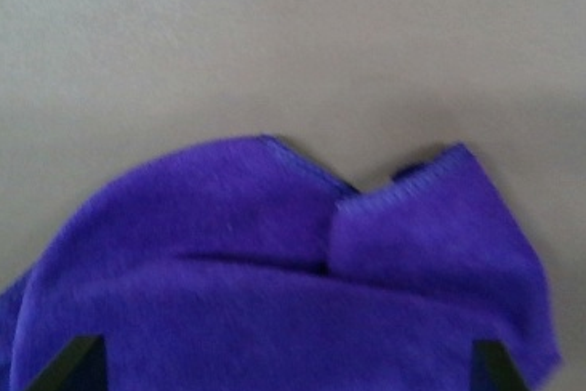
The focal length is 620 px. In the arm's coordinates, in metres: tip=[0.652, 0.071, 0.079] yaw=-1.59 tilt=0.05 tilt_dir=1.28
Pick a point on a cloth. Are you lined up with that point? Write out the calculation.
Cloth: pixel (290, 316)
Where the gripper would land: (311, 275)
Error right in the image: about -0.008 m
Error up in the image: about -0.012 m
Image right, in the arm's axes = (cos(yaw), sin(yaw)) = (cos(-1.59), sin(-1.59)) = (-0.019, -1.000)
Image up, in the arm's axes = (-sin(yaw), cos(yaw)) = (1.000, -0.019)
Move = error right * image right + error up * image up = -0.008 * (-0.019, -1.000) + (-0.012) * (1.000, -0.019) = (-0.012, 0.008) m
Target = tip + move = (0.652, 0.071) + (-0.012, 0.008) = (0.640, 0.079) m
Distance to move = sqrt((-0.012)^2 + 0.008^2) = 0.014 m
Lined up (within 0.02 m)? 0.014 < 0.02, so yes
